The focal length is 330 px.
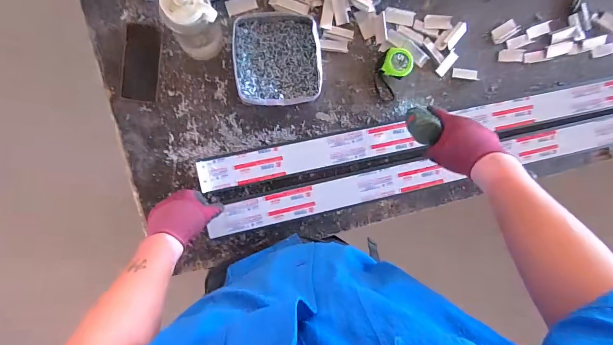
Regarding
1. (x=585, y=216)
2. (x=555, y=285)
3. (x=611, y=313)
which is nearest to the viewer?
(x=611, y=313)

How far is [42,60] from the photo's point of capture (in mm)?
1179

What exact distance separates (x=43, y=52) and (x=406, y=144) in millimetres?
1275

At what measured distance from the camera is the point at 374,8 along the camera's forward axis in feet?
2.460

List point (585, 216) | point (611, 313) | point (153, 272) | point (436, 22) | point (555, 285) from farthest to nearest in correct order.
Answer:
1. point (585, 216)
2. point (436, 22)
3. point (153, 272)
4. point (555, 285)
5. point (611, 313)

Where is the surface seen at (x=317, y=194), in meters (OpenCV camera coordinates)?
(0.025, 0.051, 0.743)

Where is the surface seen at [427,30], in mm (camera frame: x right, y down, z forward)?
(289, -339, 783)

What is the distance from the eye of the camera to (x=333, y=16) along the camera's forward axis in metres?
0.744

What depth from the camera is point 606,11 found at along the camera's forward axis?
81.4 cm

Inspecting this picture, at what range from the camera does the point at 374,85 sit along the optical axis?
76.9cm

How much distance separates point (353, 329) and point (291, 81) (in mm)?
553

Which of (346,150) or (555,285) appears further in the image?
(346,150)

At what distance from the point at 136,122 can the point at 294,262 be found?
0.489 m

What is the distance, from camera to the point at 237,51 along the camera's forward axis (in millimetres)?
717

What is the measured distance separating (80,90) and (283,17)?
40.88 inches

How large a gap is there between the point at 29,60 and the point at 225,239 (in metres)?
1.025

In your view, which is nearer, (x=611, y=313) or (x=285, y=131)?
(x=611, y=313)

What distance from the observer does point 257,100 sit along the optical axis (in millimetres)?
710

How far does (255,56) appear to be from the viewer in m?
0.726

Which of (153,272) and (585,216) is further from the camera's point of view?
(585,216)

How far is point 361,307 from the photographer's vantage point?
1.119 feet

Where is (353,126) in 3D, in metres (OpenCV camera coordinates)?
(0.110, -0.107, 0.772)

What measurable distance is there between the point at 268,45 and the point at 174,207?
39.9cm
